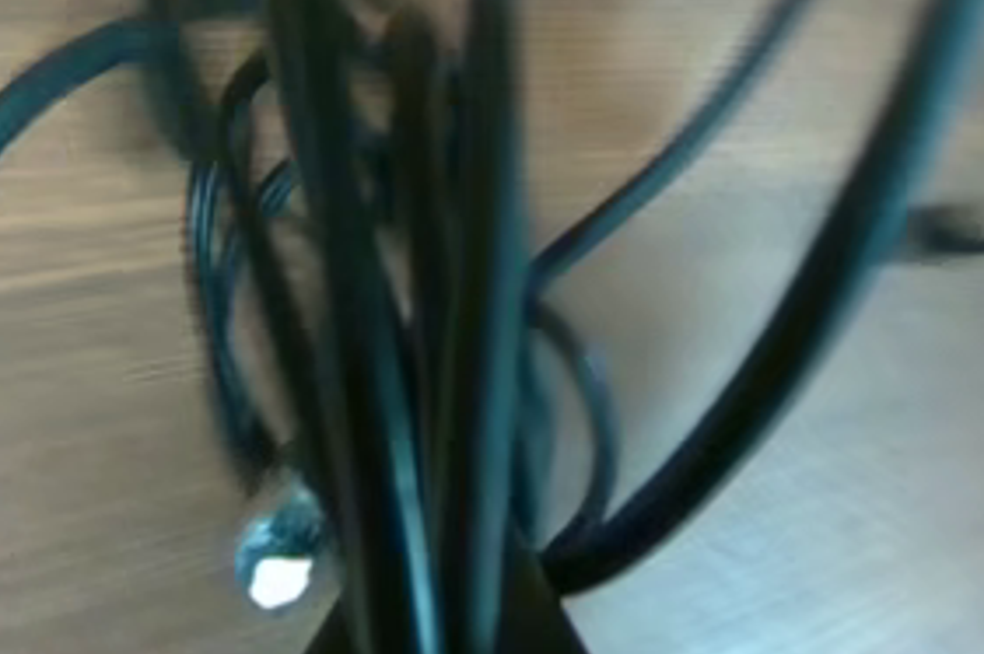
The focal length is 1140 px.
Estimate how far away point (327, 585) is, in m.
0.253
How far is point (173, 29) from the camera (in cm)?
24.1
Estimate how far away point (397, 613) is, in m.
0.074
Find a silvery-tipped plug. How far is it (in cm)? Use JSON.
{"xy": [285, 536], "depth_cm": 24.9}
